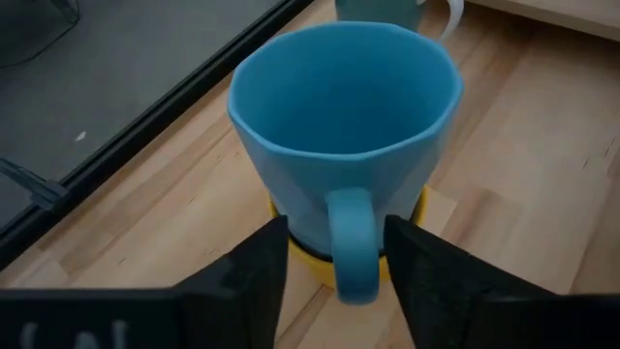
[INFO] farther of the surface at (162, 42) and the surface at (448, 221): The surface at (162, 42).
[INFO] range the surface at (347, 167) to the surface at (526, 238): 22.5 cm.
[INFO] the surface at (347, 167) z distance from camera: 9.3 cm.
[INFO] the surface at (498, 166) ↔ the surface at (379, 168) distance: 23.5 cm.
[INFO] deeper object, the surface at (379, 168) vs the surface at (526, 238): The surface at (526, 238).
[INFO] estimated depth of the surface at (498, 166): 27.9 cm.
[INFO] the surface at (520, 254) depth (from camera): 23.9 cm.
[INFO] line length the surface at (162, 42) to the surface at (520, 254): 213.8 cm.
